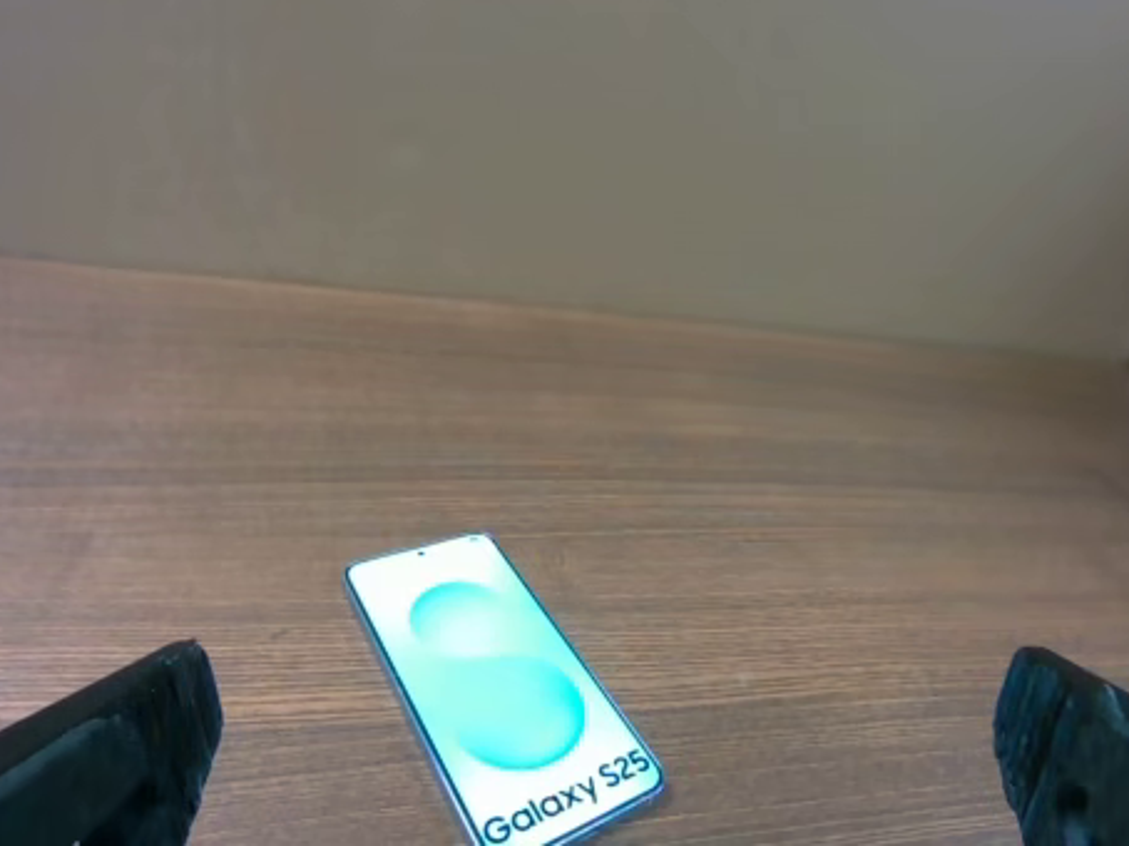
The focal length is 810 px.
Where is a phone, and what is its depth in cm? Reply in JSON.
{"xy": [550, 770], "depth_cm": 27.7}
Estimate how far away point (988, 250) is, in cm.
72.0
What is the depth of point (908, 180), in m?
0.662
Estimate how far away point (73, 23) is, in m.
0.466
